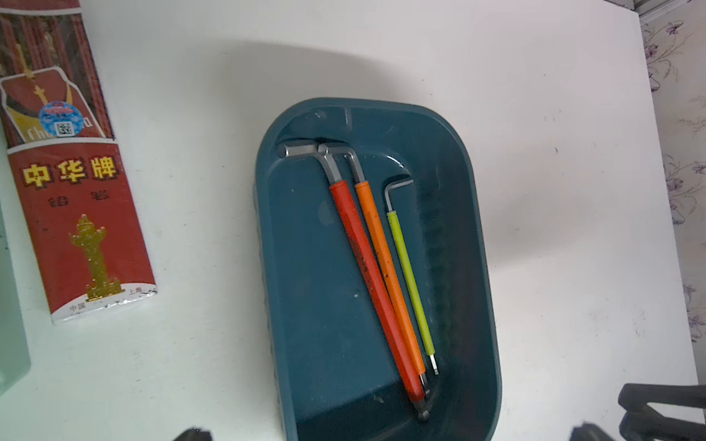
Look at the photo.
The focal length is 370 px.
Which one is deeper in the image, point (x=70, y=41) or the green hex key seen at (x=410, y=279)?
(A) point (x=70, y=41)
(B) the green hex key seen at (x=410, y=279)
(B)
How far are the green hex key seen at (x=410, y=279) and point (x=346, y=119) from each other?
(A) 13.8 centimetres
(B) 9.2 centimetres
(A)
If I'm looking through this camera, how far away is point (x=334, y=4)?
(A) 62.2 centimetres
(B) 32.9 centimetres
(B)
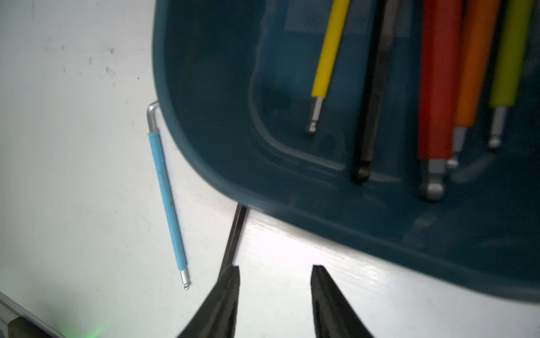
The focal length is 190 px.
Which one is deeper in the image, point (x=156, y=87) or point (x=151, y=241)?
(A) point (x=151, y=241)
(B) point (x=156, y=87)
(A)
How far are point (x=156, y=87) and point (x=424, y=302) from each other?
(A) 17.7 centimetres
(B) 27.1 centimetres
(A)
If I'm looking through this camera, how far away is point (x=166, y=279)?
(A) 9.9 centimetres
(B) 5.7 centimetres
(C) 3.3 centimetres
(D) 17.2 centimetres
(D)
